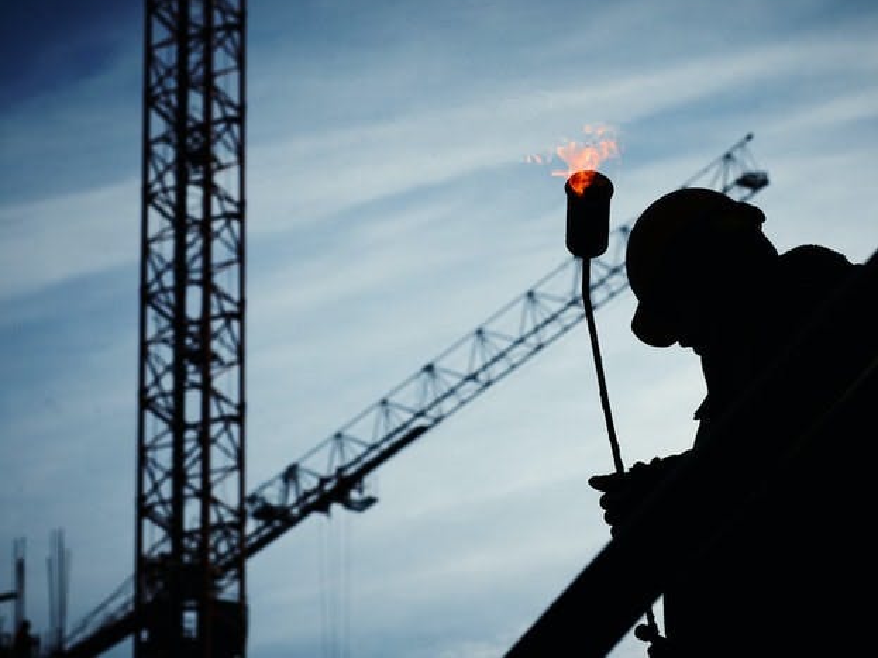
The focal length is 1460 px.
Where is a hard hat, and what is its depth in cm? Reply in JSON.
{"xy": [674, 238], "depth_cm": 244.6}
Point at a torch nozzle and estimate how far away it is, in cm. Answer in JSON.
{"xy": [588, 213], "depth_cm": 215.9}
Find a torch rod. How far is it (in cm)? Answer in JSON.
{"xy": [606, 402], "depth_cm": 248.3}
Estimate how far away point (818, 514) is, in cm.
205.4
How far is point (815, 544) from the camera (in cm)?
206.2
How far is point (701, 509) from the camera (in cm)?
148.7
